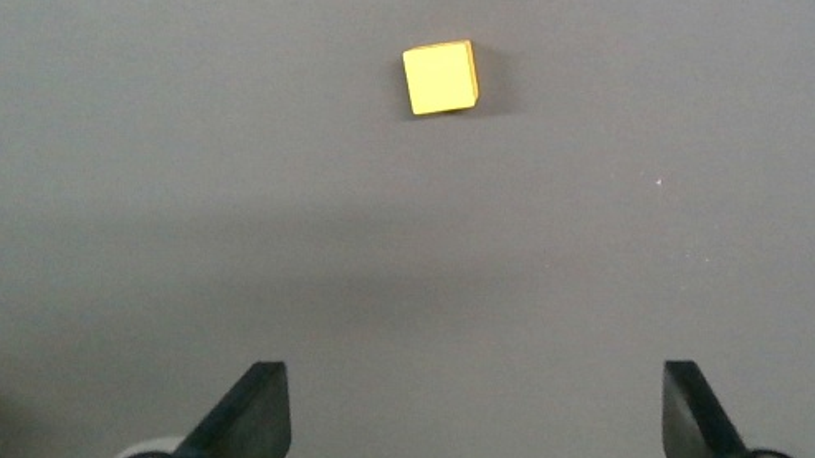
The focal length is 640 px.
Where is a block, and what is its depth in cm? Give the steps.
Pixel: (440, 71)
Edge pixels: (407, 82), (475, 72)
Apparent size = √((475 - 407)² + (82 - 72)²) = 69 px
True size ≈ 5.5 cm
Depth = focal length × true size / apparent size = 640 × 5.5 / 69 = 51.0 cm
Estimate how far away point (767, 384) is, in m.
0.61
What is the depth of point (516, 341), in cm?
60.3
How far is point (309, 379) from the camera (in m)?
0.61
